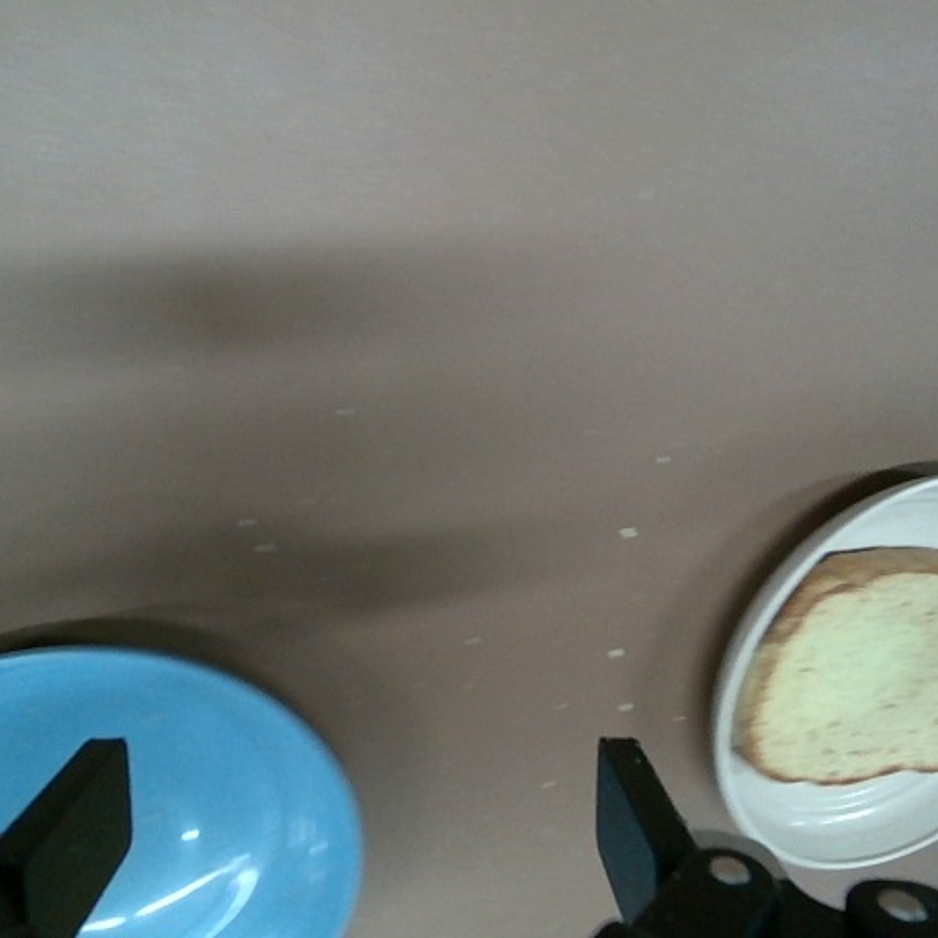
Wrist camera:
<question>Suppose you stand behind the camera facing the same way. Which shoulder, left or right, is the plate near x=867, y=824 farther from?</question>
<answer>Left.</answer>
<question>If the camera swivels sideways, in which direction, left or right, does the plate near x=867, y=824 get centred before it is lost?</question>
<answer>Right.</answer>
